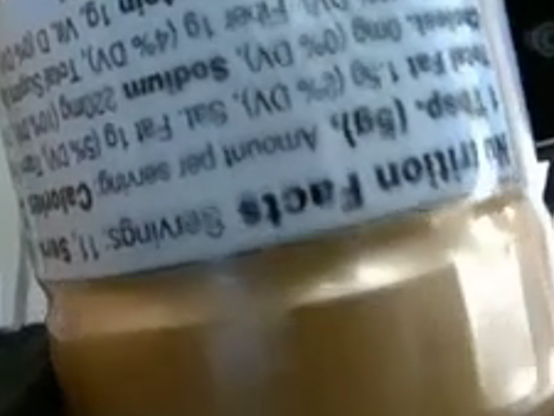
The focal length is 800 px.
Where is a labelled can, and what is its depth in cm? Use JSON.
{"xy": [323, 363], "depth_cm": 7.1}
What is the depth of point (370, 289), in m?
0.071
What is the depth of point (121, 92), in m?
0.074
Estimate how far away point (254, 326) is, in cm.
7.2
